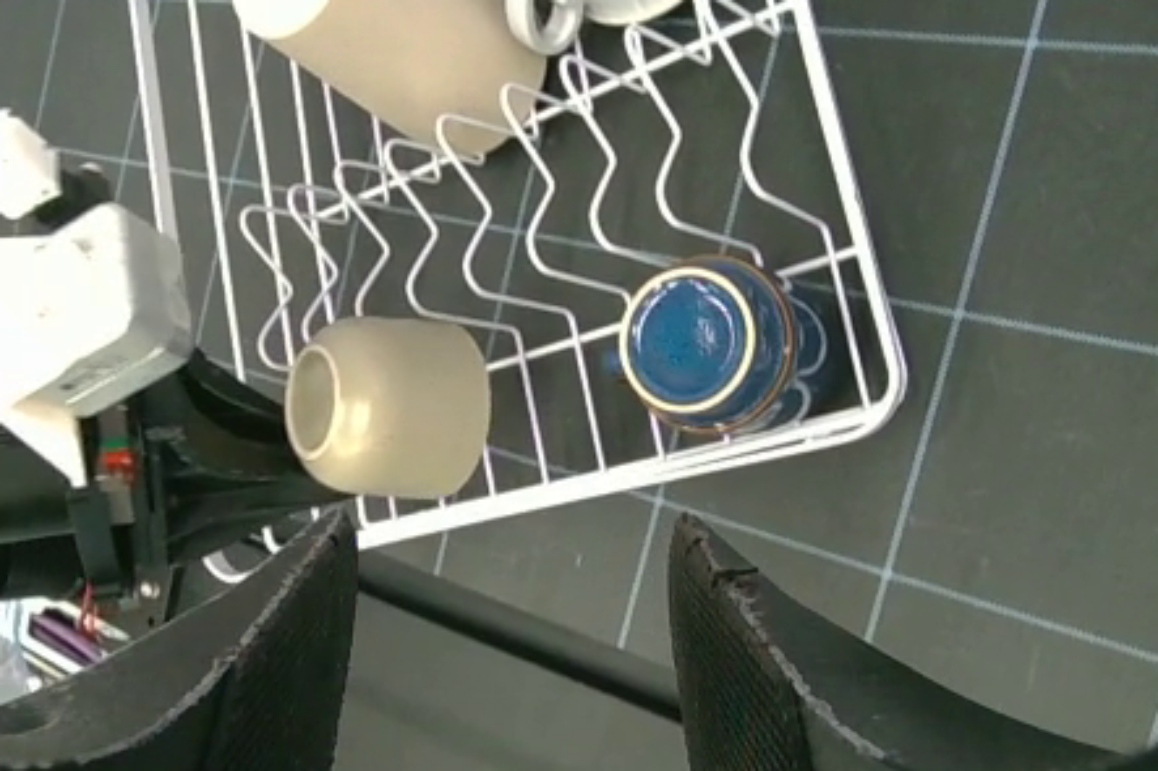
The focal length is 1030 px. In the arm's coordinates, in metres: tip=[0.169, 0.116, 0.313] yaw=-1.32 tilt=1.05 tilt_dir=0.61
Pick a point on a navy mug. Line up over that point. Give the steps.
Navy mug: pixel (725, 351)
Where the gripper would land: (914, 505)
Offset right in the image ≈ -0.039 m
Offset up in the image ≈ 0.051 m
Image right, in the arm's axes = (cos(yaw), sin(yaw)) = (cos(-1.32), sin(-1.32)) = (0.248, -0.969)
Image up, in the arm's axes = (-sin(yaw), cos(yaw)) = (0.969, 0.248)
Move = offset right × image right + offset up × image up = -0.039 × (0.248, -0.969) + 0.051 × (0.969, 0.248) = (0.040, 0.050) m
Target = tip + move = (0.169, 0.116) + (0.040, 0.050) = (0.209, 0.166) m
Distance to move = √(0.040² + 0.050²) = 0.064 m
Lined up before the move (within 0.02 m)? 0.064 ≥ 0.02, so no
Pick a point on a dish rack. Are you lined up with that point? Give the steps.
Dish rack: pixel (521, 246)
Where the gripper would land: (914, 505)
Offset right in the image ≈ -0.183 m
Offset up in the image ≈ 0.124 m
Image right, in the arm's axes = (cos(yaw), sin(yaw)) = (cos(-1.32), sin(-1.32)) = (0.248, -0.969)
Image up, in the arm's axes = (-sin(yaw), cos(yaw)) = (0.969, 0.248)
Move = offset right × image right + offset up × image up = -0.183 × (0.248, -0.969) + 0.124 × (0.969, 0.248) = (0.075, 0.208) m
Target = tip + move = (0.169, 0.116) + (0.075, 0.208) = (0.244, 0.324) m
Distance to move = √(0.075² + 0.208²) = 0.221 m
Lined up (within 0.02 m)? 0.221 ≥ 0.02, so no
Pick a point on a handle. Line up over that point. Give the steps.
Handle: pixel (552, 32)
Where the gripper would land: (914, 505)
Offset right in the image ≈ -0.140 m
Offset up in the image ≈ 0.207 m
Image right, in the arm's axes = (cos(yaw), sin(yaw)) = (cos(-1.32), sin(-1.32)) = (0.248, -0.969)
Image up, in the arm's axes = (-sin(yaw), cos(yaw)) = (0.969, 0.248)
Move = offset right × image right + offset up × image up = -0.140 × (0.248, -0.969) + 0.207 × (0.969, 0.248) = (0.166, 0.187) m
Target = tip + move = (0.169, 0.116) + (0.166, 0.187) = (0.335, 0.303) m
Distance to move = √(0.166² + 0.187²) = 0.250 m
Lined up before the move (within 0.02 m)? 0.250 ≥ 0.02, so no
